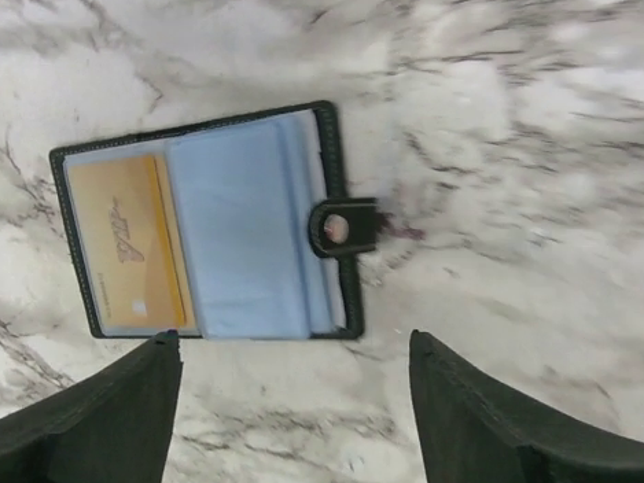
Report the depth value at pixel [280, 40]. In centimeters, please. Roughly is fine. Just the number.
23

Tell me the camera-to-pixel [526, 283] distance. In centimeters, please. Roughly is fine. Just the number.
21

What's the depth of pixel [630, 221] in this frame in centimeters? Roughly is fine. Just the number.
19

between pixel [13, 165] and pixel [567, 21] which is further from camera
pixel [13, 165]

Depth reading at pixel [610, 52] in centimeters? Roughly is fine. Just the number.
19

